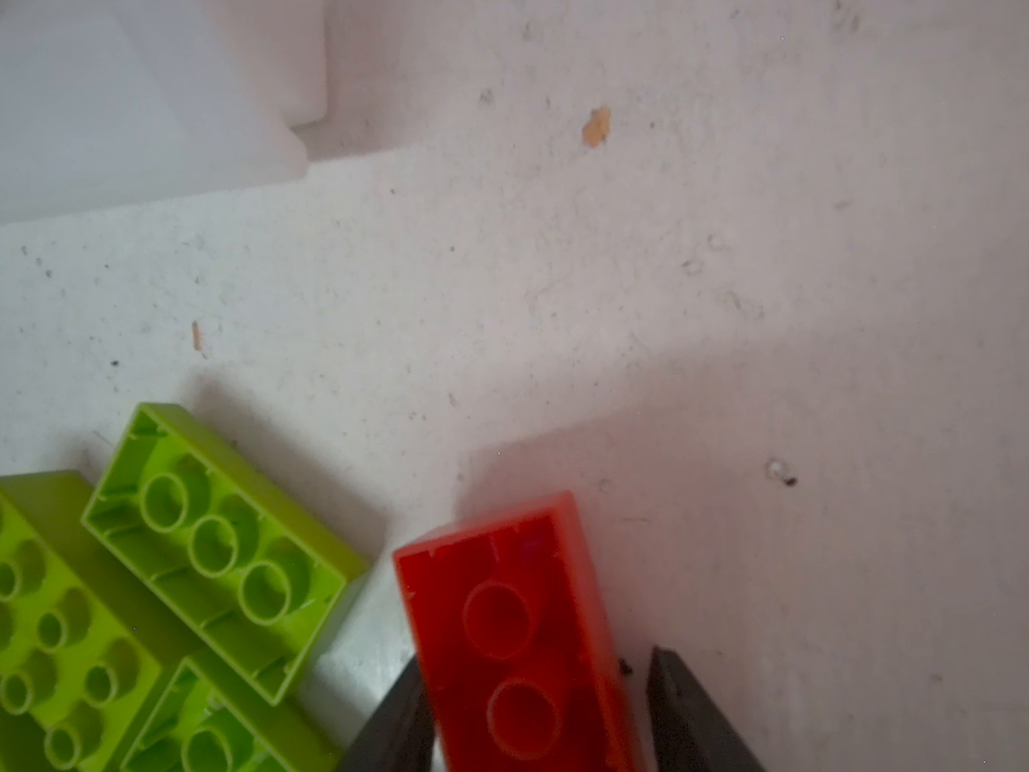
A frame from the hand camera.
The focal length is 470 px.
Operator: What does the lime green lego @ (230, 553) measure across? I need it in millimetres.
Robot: 35 millimetres.
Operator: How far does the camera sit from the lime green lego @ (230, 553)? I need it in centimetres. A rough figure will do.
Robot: 11 centimetres.
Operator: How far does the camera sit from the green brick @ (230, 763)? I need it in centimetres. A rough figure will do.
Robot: 11 centimetres.
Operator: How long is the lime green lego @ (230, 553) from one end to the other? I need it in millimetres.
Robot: 63 millimetres.
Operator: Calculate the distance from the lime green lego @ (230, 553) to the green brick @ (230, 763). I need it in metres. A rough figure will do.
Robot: 0.04 metres.
